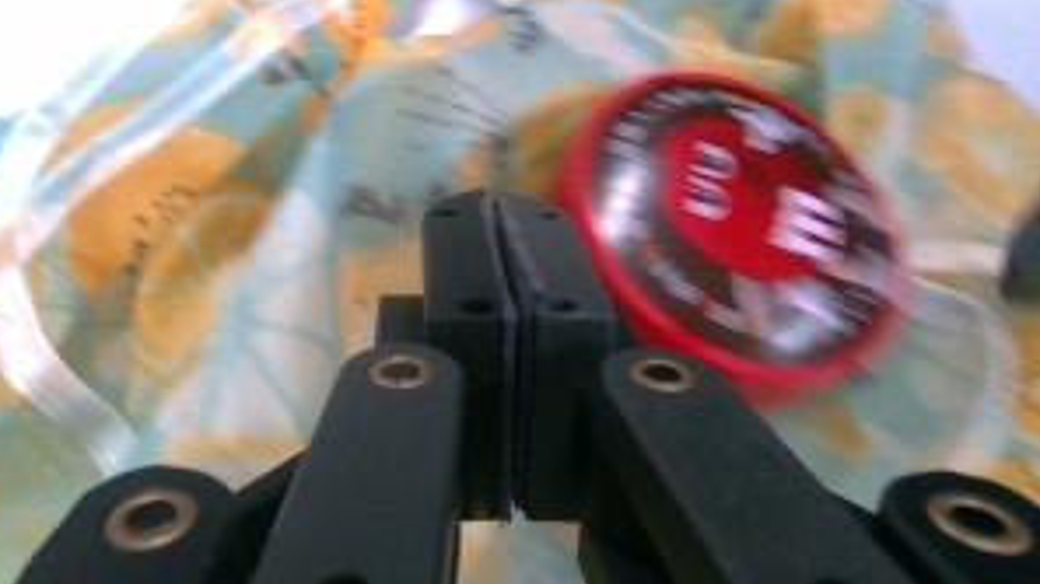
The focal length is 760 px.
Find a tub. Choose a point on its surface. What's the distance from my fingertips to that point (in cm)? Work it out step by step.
Where the fingertips would meet: at (471, 243), depth ~ 10.8 cm
Tub: at (740, 225), depth ~ 13.1 cm
Forward = object depth - fingertip depth = 13.1 - 10.8 = 2.3 cm
Right of the fingertips ~ 4.7 cm
Down from the fingertips ~ -0.4 cm
Straight-line distance = sqrt(forward**2 + right**2 + down**2) = sqrt(2.3**2 + 4.7**2 + (-0.4)**2) = 5.2 cm
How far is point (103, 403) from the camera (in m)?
0.14
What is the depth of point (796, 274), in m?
0.13
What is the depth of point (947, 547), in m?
0.06
